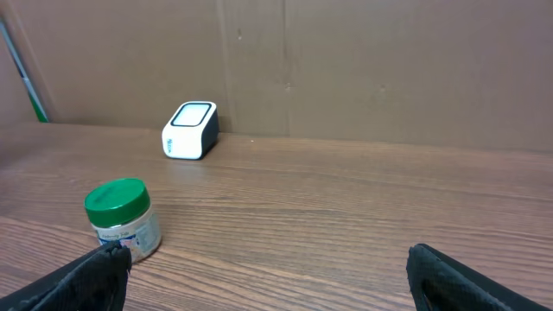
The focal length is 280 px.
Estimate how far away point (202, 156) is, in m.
0.58
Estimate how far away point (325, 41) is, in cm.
54.4
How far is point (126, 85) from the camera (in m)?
0.74
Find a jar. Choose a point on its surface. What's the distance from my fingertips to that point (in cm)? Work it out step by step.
Where the fingertips would meet: at (273, 257), depth ≈ 9.5 cm
Jar: at (119, 211), depth ≈ 29.9 cm
Ahead = object depth - fingertip depth = 29.9 - 9.5 = 20.4 cm
Right of the fingertips ≈ -16.6 cm
Down from the fingertips ≈ 2.6 cm
Straight-line distance = √(ahead² + right² + down²) = √(20.4² + (-16.6)² + 2.6²) = 26.4 cm
